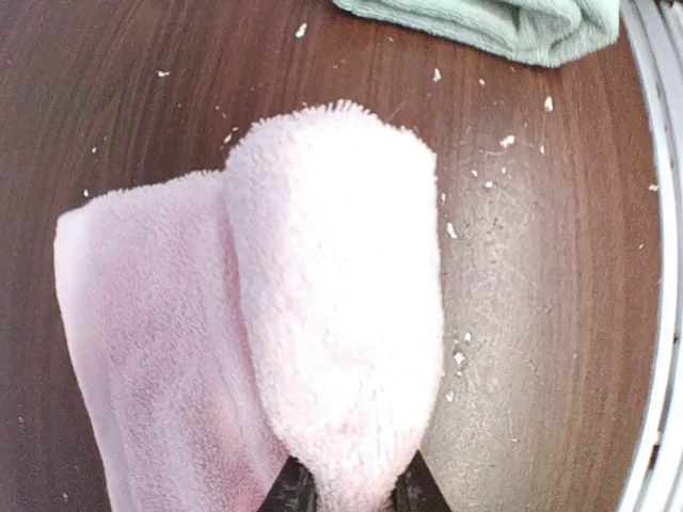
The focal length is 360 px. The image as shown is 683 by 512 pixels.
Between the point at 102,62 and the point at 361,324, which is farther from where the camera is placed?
the point at 102,62

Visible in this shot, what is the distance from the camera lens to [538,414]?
12.4 cm

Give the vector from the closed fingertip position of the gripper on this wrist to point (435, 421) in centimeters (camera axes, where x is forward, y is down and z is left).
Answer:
(3.1, 0.5, -3.1)

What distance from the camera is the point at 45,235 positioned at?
13.2cm

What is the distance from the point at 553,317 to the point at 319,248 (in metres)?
0.105

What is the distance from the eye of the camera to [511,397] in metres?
0.125

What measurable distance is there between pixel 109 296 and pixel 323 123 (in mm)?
105

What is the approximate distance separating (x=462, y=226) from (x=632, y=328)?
95 mm

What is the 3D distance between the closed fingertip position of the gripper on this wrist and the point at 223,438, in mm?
46

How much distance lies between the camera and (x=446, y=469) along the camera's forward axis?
0.402ft

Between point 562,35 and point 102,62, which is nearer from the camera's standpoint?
point 562,35

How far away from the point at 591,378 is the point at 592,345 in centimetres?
1.4

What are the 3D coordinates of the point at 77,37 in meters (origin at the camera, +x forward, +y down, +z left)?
(0.142, -0.138, 0.164)

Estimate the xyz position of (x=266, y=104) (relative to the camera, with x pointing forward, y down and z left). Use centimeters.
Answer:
(13.5, -6.7, 3.5)

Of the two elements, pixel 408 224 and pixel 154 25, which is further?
pixel 154 25

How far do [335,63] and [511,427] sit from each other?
16.7 centimetres

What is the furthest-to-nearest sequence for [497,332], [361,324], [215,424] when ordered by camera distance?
[497,332] → [215,424] → [361,324]

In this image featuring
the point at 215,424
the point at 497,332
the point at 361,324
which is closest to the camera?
the point at 361,324

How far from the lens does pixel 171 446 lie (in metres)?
0.109

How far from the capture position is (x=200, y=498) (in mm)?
106

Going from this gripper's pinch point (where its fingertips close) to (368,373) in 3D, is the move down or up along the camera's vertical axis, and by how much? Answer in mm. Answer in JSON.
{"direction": "up", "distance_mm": 30}

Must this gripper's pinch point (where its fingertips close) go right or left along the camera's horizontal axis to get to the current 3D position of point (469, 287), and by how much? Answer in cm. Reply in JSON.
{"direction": "right", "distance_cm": 4.3}

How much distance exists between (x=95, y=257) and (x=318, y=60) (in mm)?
122

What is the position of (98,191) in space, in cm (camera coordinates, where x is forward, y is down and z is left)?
(13.3, -3.4, 11.4)

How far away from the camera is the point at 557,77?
0.444 ft

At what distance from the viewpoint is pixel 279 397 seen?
0.245 ft

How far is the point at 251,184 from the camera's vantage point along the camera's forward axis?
0.248 ft
